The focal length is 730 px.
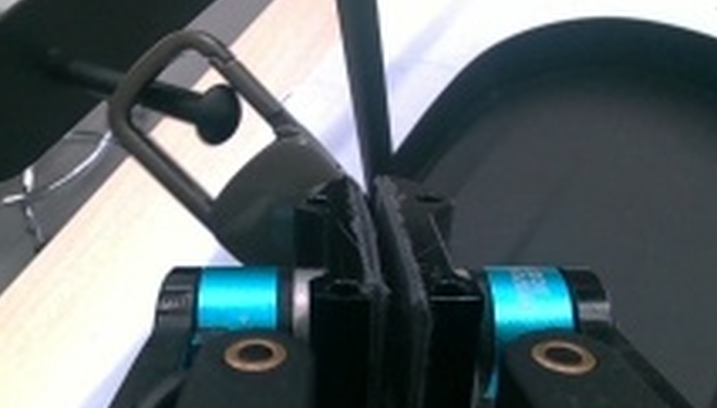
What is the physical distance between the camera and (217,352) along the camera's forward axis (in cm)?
7.2

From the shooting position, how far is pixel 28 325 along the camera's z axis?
1.066ft

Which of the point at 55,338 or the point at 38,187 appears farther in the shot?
the point at 38,187

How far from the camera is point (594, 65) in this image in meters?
0.36

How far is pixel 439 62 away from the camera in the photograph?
39.7 cm

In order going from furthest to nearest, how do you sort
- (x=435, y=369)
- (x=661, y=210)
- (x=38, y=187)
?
(x=38, y=187) > (x=661, y=210) > (x=435, y=369)

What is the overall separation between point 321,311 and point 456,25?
0.36m

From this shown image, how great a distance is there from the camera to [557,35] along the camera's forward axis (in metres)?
0.35

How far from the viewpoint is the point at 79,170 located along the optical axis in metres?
1.25

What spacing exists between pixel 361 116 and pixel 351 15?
42 millimetres

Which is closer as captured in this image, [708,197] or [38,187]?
[708,197]

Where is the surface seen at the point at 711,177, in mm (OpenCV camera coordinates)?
(150, -11, 324)

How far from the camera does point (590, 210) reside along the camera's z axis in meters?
0.32

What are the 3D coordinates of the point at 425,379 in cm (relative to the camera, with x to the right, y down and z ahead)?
(0.7, 2.0, 8.2)

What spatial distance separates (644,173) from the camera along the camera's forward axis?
0.33 m

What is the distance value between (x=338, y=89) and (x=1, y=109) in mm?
285

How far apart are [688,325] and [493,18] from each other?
0.679 ft

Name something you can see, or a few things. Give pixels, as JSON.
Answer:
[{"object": "dark keyring clip", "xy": [203, 136]}]
